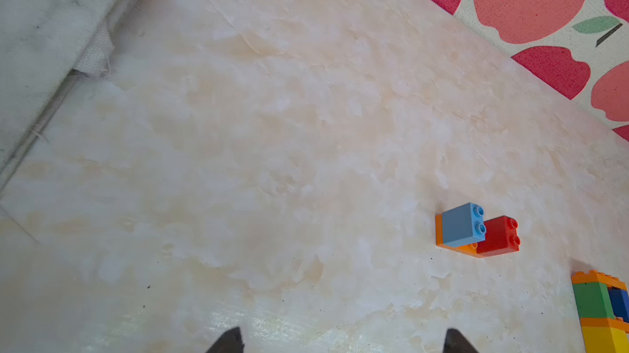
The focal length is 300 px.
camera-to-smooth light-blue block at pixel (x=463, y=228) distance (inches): 11
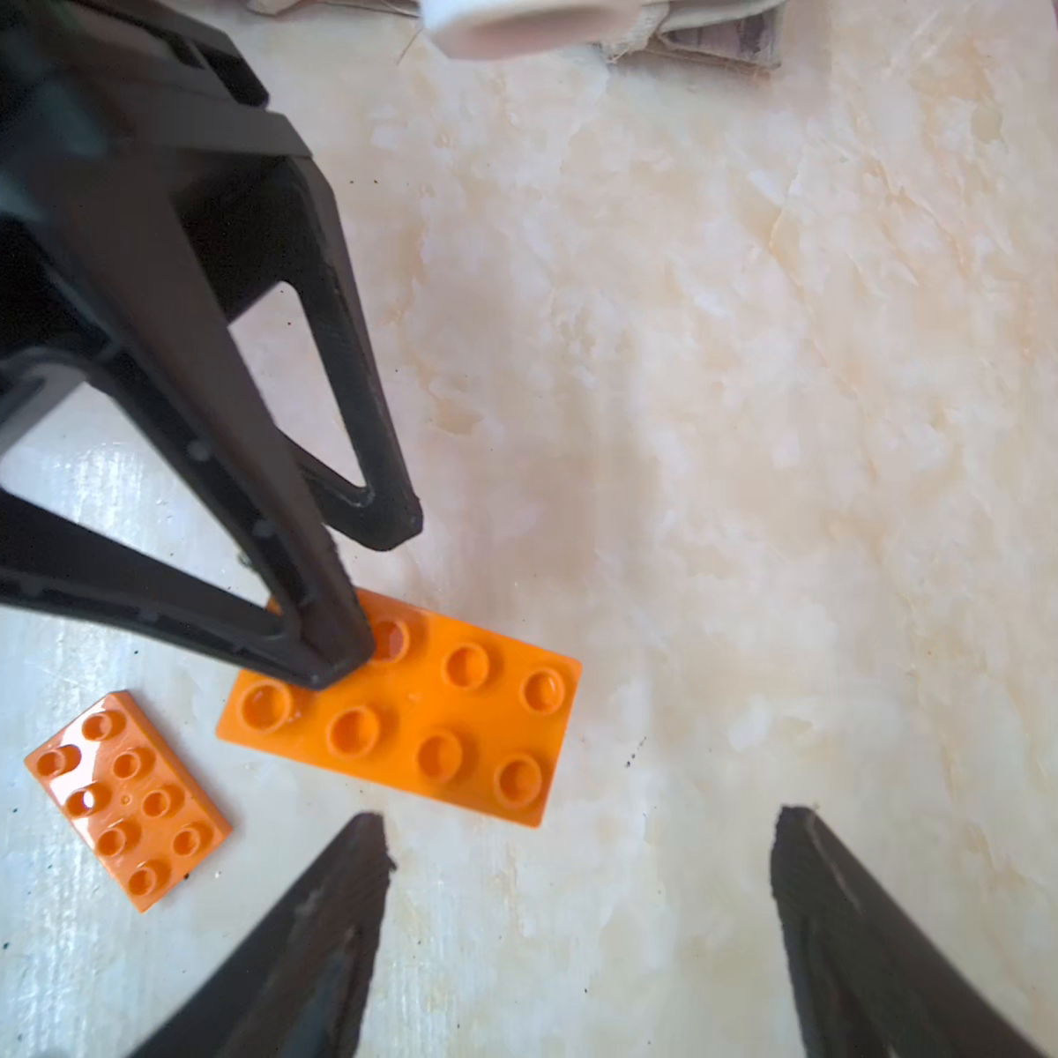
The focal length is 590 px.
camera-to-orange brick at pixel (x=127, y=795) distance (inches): 8
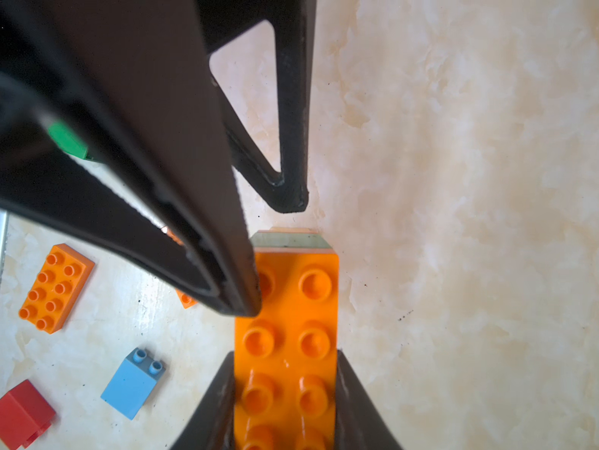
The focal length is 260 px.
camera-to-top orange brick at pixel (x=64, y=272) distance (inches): 8
